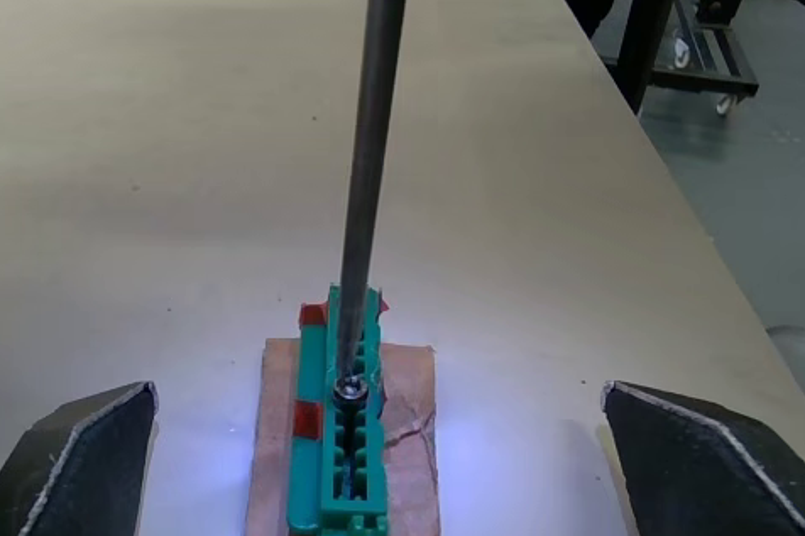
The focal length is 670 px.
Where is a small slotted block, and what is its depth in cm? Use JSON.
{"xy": [339, 504], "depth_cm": 8.2}
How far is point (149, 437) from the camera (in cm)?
10.4
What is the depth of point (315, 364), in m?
0.099
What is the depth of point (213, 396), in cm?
11.0
